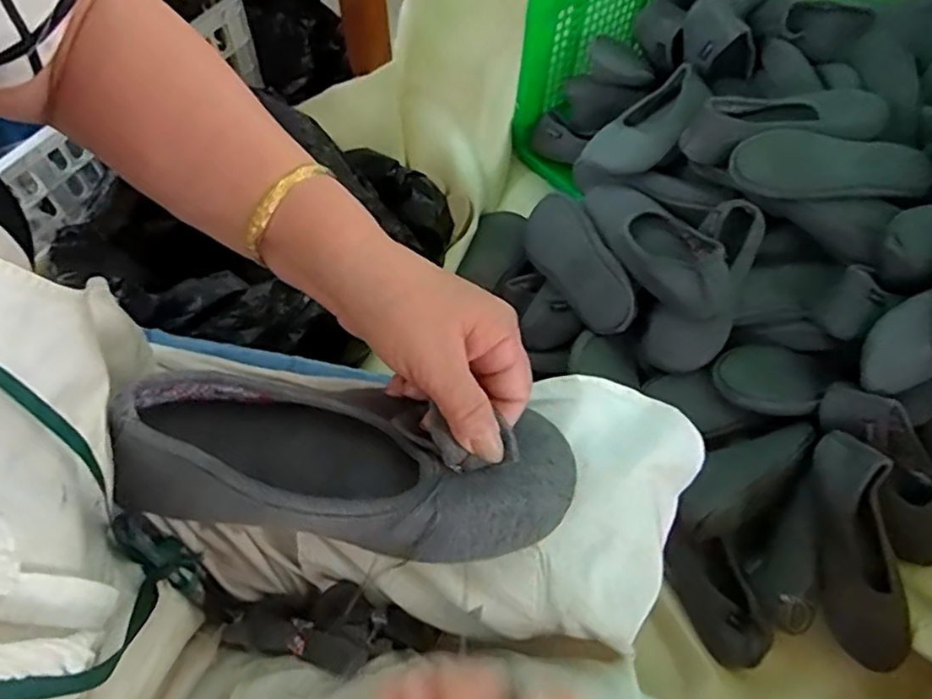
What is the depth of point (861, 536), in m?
0.672
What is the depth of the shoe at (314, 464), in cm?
33.2
